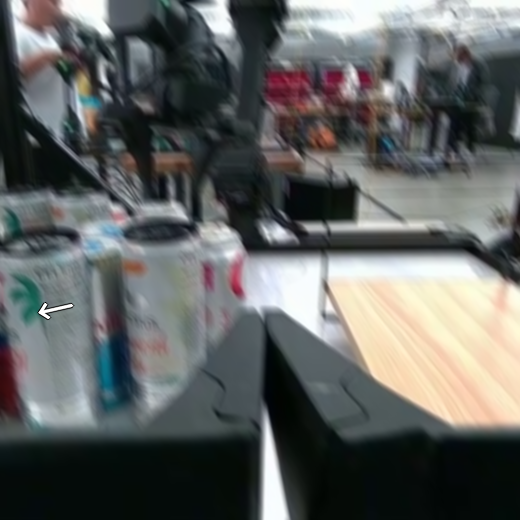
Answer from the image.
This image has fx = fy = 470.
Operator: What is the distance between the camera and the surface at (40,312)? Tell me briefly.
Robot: Approximately 29.3 cm.
